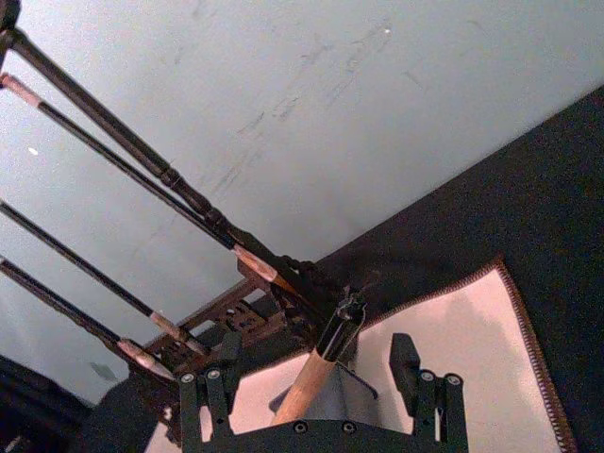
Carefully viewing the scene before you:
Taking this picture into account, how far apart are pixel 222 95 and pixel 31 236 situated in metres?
0.433

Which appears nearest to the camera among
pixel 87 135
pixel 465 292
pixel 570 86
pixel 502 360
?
pixel 502 360

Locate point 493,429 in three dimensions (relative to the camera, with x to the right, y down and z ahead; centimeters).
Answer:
(10.1, 10.6, 19.2)

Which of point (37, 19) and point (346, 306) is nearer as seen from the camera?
point (346, 306)

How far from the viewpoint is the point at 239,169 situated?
43.6 centimetres

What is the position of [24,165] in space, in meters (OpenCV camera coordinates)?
(-0.376, -0.083, 0.501)

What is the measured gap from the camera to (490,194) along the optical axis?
0.316 meters

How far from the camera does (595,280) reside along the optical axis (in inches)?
7.98

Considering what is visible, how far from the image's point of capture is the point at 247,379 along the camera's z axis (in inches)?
16.03

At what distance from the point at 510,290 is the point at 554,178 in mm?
101

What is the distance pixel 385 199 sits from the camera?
0.420 metres

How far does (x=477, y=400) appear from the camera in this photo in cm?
20.8

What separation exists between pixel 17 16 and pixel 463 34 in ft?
1.053

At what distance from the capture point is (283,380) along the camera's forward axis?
0.362 m

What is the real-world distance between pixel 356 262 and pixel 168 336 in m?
0.212

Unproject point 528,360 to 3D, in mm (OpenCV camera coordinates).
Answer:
(124, 72, 200)

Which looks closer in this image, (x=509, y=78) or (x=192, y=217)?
(x=192, y=217)

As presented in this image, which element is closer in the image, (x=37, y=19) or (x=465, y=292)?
(x=465, y=292)

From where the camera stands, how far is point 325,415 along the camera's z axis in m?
0.221

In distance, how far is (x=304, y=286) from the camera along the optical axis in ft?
0.980

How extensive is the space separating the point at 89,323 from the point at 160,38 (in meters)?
0.297

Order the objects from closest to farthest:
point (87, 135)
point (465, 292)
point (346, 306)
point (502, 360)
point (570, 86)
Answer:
1. point (346, 306)
2. point (502, 360)
3. point (87, 135)
4. point (465, 292)
5. point (570, 86)

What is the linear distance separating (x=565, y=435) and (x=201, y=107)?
15.45 inches
